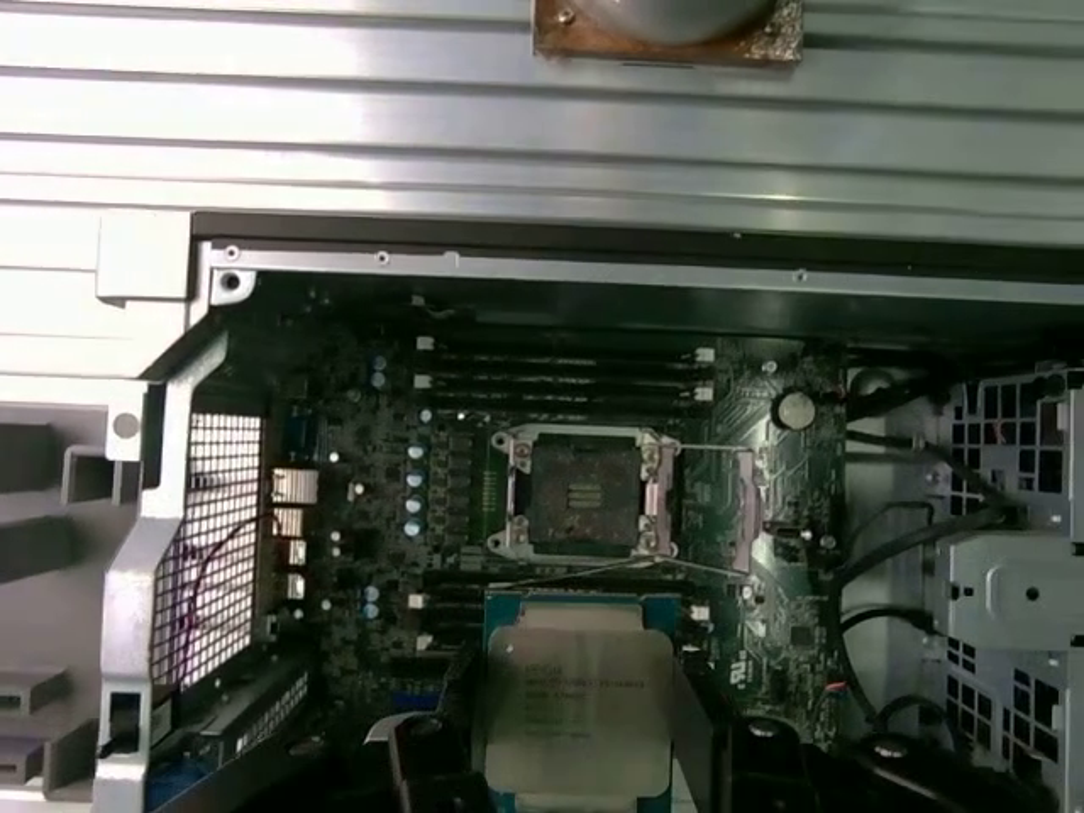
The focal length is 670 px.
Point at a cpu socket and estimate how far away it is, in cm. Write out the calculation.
Position in the image: (588, 486)
Opposite edges: (507, 492), (666, 497)
Apparent size = √((666 - 507)² + (497 - 492)²) = 159 px
True size ≈ 8.6 cm
Distance = focal length × true size / apparent size = 670 × 8.6 / 159 = 36.2 cm
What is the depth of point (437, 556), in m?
0.366
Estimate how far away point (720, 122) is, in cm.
39.6
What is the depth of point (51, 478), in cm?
38.1
